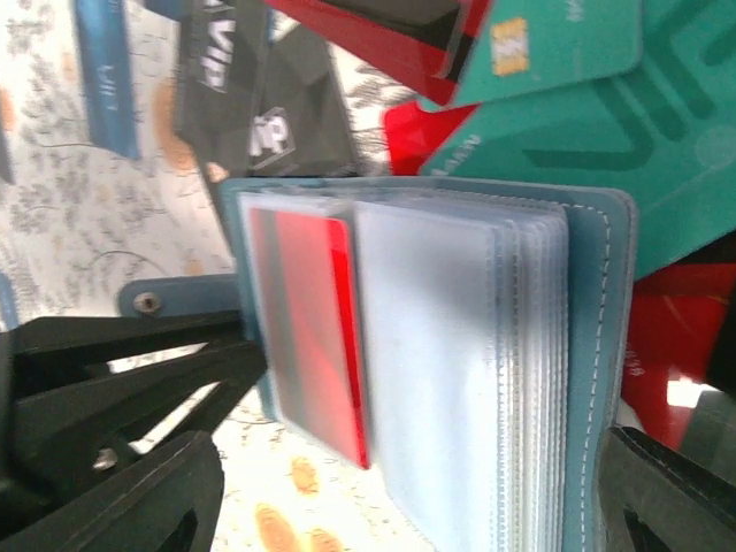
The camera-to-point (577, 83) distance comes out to 10 centimeters.
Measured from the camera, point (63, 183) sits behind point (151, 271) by 5 centimeters.
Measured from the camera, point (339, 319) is 15 centimeters away.
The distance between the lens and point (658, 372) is 11 centimeters.
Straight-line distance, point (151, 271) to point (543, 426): 23 centimeters.
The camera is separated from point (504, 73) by 11 centimeters.
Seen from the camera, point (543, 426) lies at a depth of 10 centimeters.
